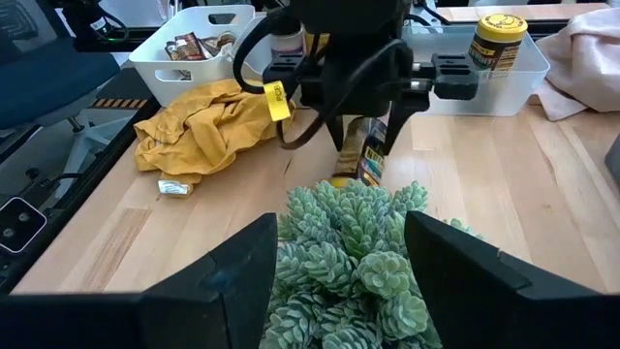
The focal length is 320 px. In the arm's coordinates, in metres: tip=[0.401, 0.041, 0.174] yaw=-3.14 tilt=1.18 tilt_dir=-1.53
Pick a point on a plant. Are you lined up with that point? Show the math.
Plant: pixel (354, 253)
Going straight down, the gripper lands at: (340, 291)
Offset right in the image ≈ 0.007 m
Offset up in the image ≈ 0.018 m
Image right, in the arm's axes = (cos(yaw), sin(yaw)) = (cos(-3.14), sin(-3.14)) = (-1.000, -0.002)
Image up, in the arm's axes = (-sin(yaw), cos(yaw)) = (0.002, -1.000)
Move = offset right · image right + offset up · image up = 0.007 · (-1.000, -0.002) + 0.018 · (0.002, -1.000) = (-0.007, -0.018) m
New position = tip + move = (0.401, 0.041) + (-0.007, -0.018) = (0.394, 0.023) m
Distance to move = √((-0.007)² + (-0.018)²) = 0.019 m
Lined up (within 0.02 m)? 0.019 < 0.02, so yes
